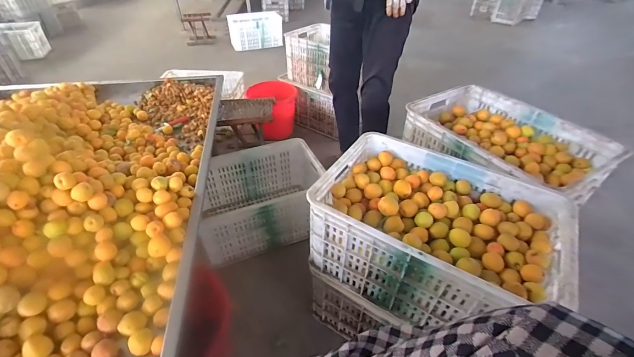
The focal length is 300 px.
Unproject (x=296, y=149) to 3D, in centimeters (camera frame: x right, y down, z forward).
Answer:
(-9.9, -13.5, 142.0)

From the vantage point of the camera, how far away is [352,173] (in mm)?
871

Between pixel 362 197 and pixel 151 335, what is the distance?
559mm

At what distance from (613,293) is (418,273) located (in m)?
1.044

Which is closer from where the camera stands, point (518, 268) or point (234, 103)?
point (518, 268)

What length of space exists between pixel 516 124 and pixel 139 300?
126.6 cm

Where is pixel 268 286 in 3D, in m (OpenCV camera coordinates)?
(-0.188, 0.417, 1.168)

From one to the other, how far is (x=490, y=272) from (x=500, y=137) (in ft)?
1.733

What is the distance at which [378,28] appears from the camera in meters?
1.111

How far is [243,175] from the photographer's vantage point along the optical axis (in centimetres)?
140.4

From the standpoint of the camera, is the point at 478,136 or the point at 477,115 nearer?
the point at 478,136

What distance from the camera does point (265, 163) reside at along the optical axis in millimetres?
1415

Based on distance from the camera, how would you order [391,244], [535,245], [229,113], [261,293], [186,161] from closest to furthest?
[391,244] < [535,245] < [186,161] < [261,293] < [229,113]

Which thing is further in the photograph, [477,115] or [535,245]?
[477,115]

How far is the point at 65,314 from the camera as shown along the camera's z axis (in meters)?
0.597

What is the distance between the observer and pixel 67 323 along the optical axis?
597 millimetres

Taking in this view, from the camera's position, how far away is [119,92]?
1.455 metres

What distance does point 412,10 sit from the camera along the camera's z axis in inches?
42.92

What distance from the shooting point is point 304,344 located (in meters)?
0.988

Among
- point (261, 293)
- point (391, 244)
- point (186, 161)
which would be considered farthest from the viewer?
point (261, 293)

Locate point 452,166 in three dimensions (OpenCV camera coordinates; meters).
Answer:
(0.363, -0.033, 0.834)

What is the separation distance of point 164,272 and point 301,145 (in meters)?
0.840

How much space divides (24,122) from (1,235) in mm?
498
